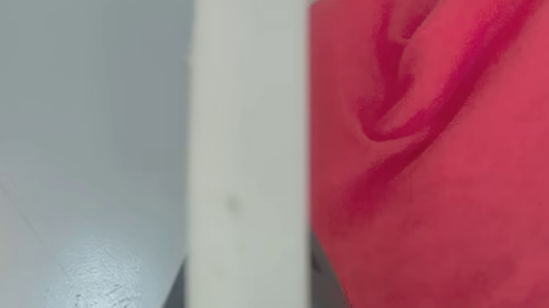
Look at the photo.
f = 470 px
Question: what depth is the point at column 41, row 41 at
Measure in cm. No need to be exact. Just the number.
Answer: 17

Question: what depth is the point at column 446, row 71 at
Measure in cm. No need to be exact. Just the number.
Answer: 14

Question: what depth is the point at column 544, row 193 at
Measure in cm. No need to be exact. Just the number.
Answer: 13

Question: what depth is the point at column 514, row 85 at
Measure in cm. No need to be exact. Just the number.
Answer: 13

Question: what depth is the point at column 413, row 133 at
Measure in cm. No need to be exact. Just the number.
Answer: 14

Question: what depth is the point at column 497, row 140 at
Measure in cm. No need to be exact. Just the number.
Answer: 13

